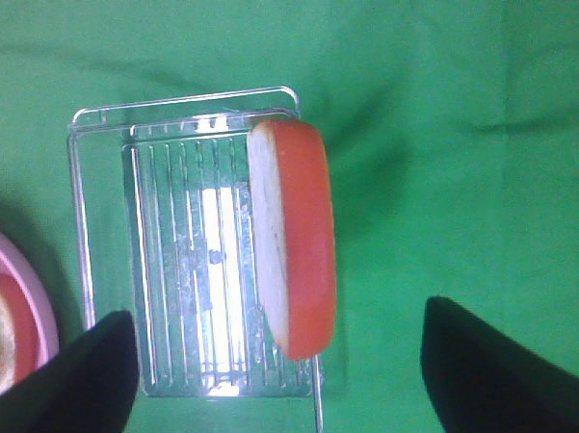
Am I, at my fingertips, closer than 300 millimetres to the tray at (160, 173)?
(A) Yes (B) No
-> A
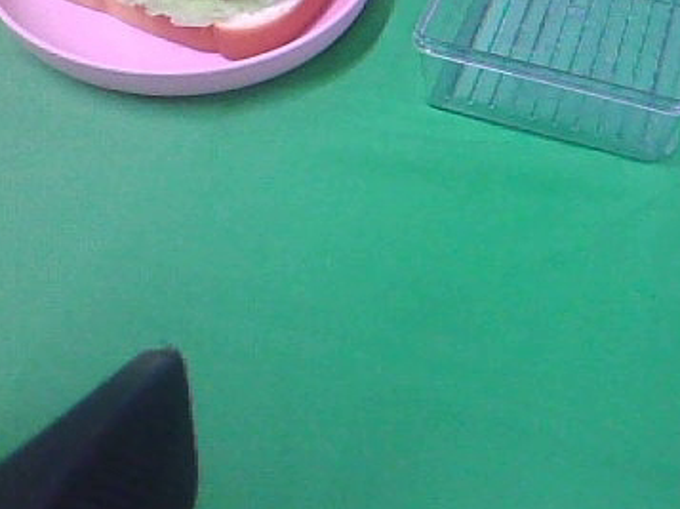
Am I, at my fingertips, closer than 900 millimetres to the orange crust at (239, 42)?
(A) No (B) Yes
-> B
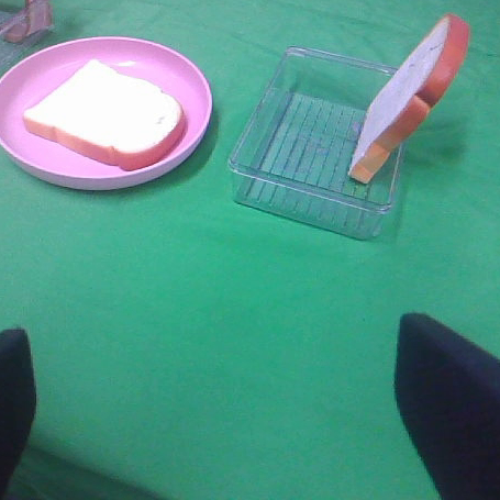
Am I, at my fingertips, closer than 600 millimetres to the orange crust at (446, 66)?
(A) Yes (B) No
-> A
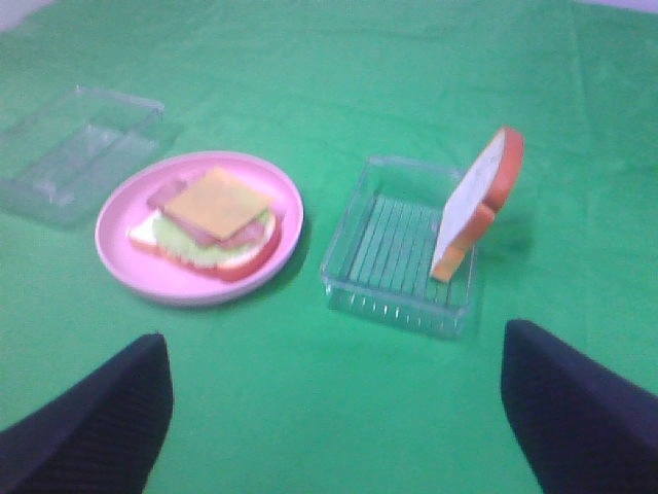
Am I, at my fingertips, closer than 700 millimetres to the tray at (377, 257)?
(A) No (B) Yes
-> B
